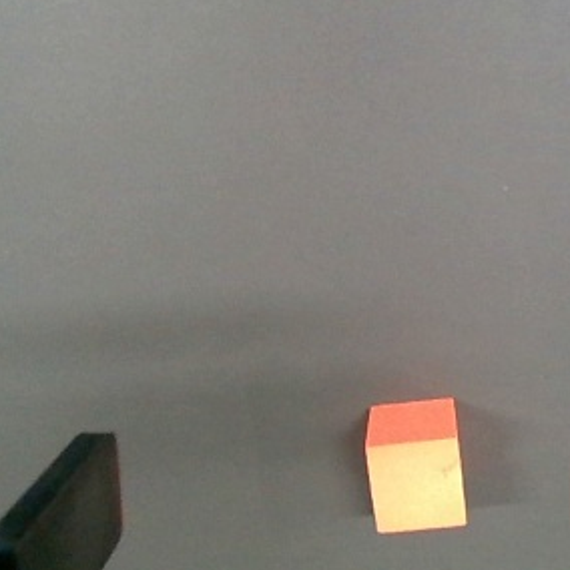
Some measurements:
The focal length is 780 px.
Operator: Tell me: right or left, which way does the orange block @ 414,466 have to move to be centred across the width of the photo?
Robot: Left
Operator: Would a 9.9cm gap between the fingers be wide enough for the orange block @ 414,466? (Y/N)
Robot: Y
